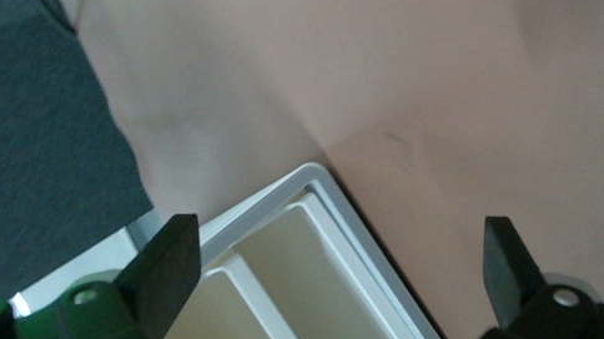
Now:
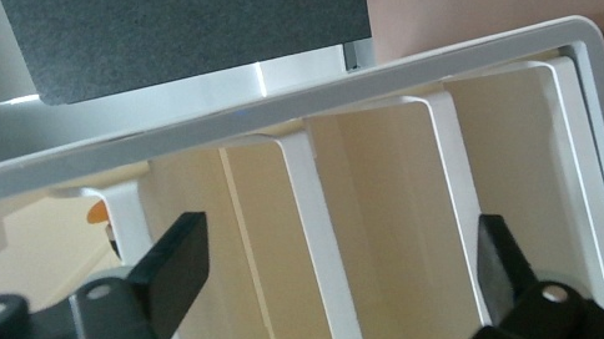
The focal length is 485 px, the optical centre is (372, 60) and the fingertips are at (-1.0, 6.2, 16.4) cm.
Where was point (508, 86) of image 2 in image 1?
[280, 230]
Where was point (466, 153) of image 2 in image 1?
[273, 304]
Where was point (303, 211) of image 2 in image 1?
out of view
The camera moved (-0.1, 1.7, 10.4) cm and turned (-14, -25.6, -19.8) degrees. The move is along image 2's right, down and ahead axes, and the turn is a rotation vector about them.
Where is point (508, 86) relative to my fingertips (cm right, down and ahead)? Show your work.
Same point in image 1: (280, 230)
Lens distortion: small
With the camera's turn undone = (280, 230) rotated by (14, 25.6, 19.8) degrees = (466, 103)
Shift in x = 466 - 508 = -42 px
Pixels from centre = 466 - 372 = 94 px
Depth = (focal length * move right - pixels from centre * move ahead) / shift = (485 * (-0.1) - 94 * 10.4) / (-42) = (-48.5 - 977.6) / (-42) = -1026.1 / (-42) = 24.4 cm
Right of the camera = (x - centre x) * depth / focal length = (508 - 372) * 24.4 / 485 = 6.8 cm
Down from the camera = (y - centre y) * depth / focal length = (86 - 60) * 24.4 / 485 = 1.3 cm
Offset = (right, down, depth) - fingertips = (6.8, 1.3, 24.4) - (-1.0, 6.2, 16.4) = (7.8, -4.9, 8.0) cm
Would closing now pinch that exact spot? no
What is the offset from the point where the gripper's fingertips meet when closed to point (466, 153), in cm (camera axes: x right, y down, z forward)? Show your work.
Same point in image 1: (273, 304)
Lens distortion: too large to triangulate
Depth by eye ≈ 21.9 cm
Right of the camera = (x - centre x) * depth / focal length = (466 - 372) * 21.9 / 485 = 4.2 cm
Down from the camera = (y - centre y) * depth / focal length = (153 - 60) * 21.9 / 485 = 4.2 cm
Offset = (right, down, depth) - fingertips = (4.2, 4.2, 21.9) - (-1.0, 6.2, 16.4) = (5.2, -2.0, 5.5) cm
Would closing now pinch that exact spot? no
